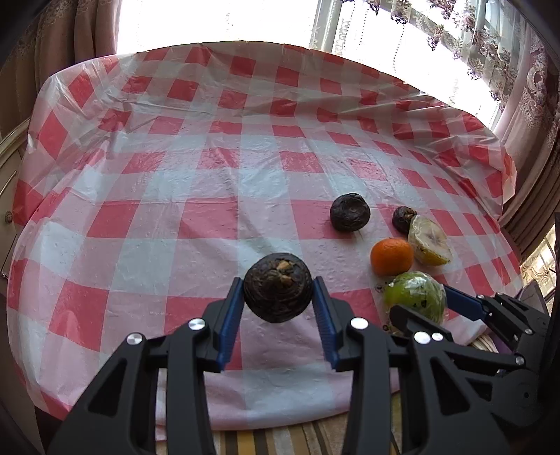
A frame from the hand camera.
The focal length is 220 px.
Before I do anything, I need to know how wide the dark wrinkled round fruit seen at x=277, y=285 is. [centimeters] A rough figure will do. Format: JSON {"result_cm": 4}
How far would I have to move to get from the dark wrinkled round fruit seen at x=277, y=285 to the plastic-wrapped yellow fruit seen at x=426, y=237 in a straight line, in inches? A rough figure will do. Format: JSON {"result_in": 7}
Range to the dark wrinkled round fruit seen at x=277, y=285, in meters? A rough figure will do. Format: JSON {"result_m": 0.11}
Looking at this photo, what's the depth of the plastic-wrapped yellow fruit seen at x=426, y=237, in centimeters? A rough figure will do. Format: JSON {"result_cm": 18}
